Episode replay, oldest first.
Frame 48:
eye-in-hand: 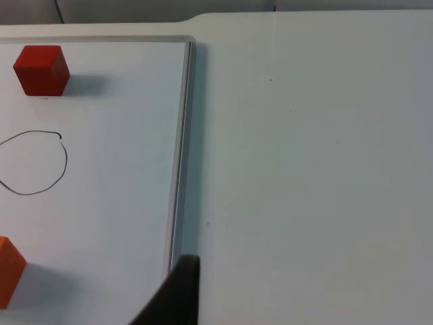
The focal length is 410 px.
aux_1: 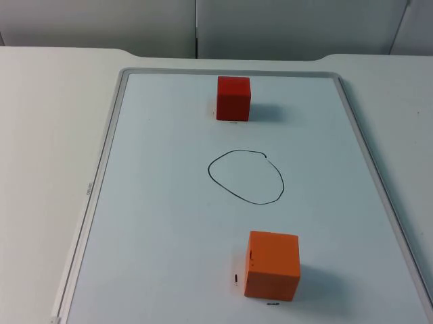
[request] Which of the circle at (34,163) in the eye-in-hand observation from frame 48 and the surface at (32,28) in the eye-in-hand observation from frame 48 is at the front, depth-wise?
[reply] the circle at (34,163) in the eye-in-hand observation from frame 48
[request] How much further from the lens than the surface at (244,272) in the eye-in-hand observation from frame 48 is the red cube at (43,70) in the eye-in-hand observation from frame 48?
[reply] 138 mm
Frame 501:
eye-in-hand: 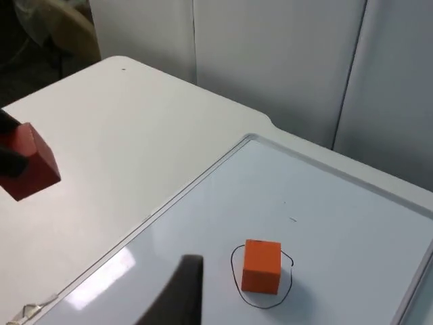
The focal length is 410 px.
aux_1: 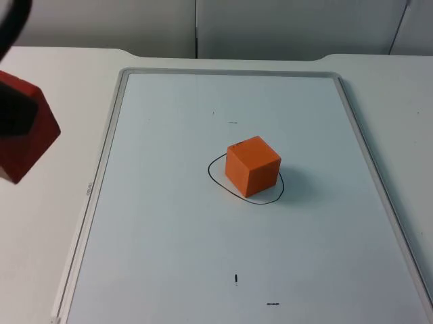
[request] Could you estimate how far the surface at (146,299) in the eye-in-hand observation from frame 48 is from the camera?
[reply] 387 mm
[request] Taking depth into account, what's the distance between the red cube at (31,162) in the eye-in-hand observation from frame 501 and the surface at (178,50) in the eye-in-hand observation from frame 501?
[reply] 715 mm
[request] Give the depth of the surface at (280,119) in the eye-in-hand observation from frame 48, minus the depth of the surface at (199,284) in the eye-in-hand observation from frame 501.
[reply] 442 mm
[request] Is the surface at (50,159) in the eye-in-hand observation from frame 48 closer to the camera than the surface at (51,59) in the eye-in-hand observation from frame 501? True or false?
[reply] true
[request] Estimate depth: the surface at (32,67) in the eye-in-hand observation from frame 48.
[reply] 539 mm
